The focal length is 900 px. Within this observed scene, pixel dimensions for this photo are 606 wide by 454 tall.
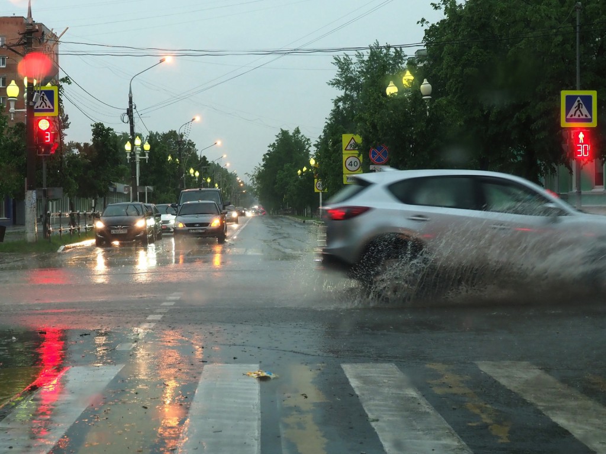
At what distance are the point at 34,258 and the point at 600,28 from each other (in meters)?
21.2

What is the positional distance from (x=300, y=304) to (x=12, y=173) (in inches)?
1500

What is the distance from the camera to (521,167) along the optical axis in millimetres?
36094

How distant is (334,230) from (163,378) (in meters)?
5.82

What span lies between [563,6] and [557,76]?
3768 mm

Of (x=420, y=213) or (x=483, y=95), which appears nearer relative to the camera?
(x=420, y=213)

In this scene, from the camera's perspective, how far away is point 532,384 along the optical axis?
6.74 metres

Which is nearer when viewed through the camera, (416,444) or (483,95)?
(416,444)

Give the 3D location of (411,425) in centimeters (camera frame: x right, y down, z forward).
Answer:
(66, 122, 550)

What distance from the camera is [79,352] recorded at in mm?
8398

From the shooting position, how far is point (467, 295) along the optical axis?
40.9 feet

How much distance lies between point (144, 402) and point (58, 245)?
2580 cm

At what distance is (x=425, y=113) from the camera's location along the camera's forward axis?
3338cm

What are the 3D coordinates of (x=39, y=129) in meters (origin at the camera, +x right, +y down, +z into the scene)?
(-8.84, -3.29, 30.14)

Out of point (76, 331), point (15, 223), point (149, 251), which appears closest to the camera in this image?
point (76, 331)

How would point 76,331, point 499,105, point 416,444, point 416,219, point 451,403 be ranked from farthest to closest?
point 499,105 → point 416,219 → point 76,331 → point 451,403 → point 416,444

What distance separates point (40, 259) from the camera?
2412 cm

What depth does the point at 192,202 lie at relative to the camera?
115 ft

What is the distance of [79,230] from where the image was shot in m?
39.5

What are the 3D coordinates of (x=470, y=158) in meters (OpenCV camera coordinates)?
(6.72, -2.74, 35.91)

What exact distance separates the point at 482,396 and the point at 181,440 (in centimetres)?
230

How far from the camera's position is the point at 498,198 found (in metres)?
12.4

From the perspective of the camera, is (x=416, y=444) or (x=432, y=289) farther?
(x=432, y=289)
